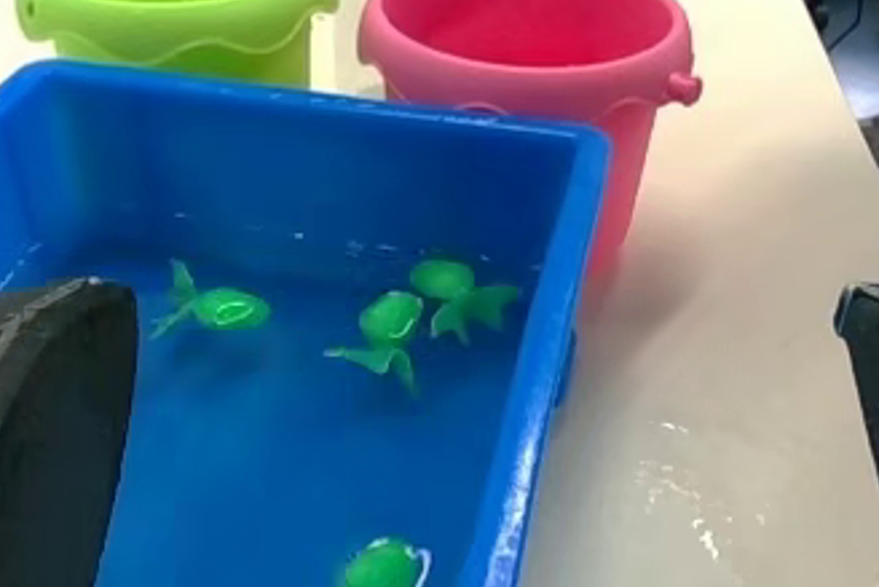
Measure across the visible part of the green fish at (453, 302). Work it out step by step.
Real size ≈ 3.1 cm
Endpoints: (414, 285), (502, 324)
Apparent size = √((502 − 414)² + (324 − 285)²) = 96 px
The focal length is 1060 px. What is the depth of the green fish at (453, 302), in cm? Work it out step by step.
Depth = focal length × real size ÷ apparent size = 1060 × 3.1 ÷ 96 = 34.2 cm
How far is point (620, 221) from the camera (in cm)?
38.1
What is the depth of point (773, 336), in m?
0.374
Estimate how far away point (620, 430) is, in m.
0.334
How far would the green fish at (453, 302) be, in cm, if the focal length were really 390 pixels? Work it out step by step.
Depth = focal length × real size ÷ apparent size = 390 × 3.1 ÷ 96 = 12.6 cm
